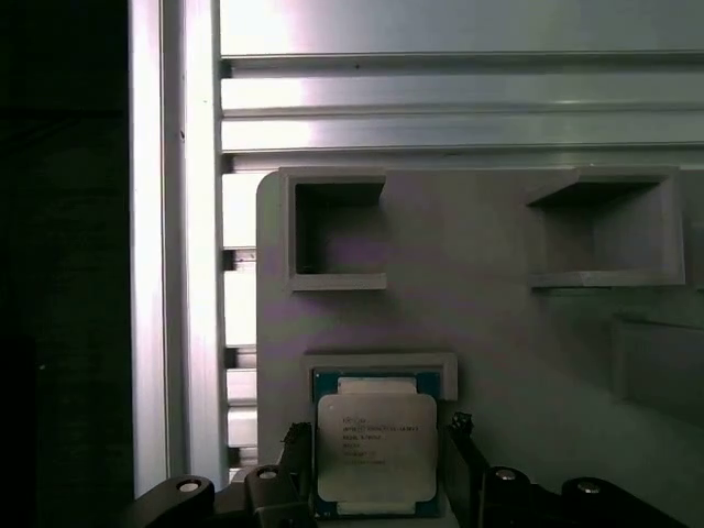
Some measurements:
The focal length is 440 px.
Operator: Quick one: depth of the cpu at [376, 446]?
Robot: ~0.154 m
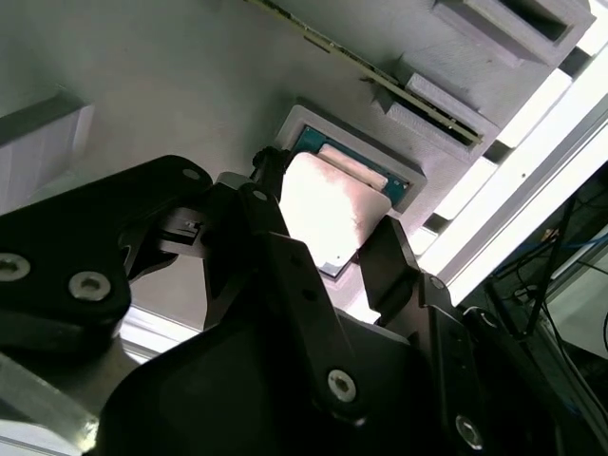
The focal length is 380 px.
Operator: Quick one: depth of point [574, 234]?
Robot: ~1.110 m
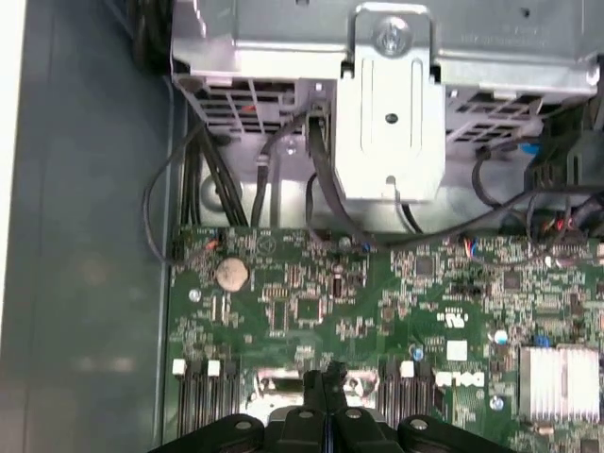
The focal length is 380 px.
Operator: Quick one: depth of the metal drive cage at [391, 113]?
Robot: ~0.163 m
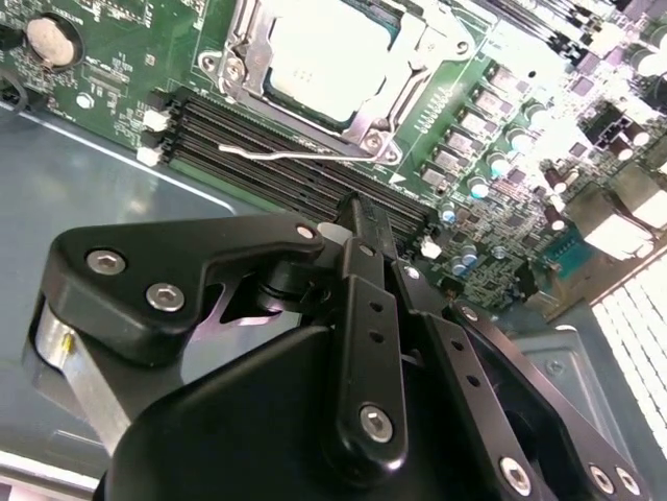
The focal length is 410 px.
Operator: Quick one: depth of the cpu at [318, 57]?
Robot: ~0.171 m
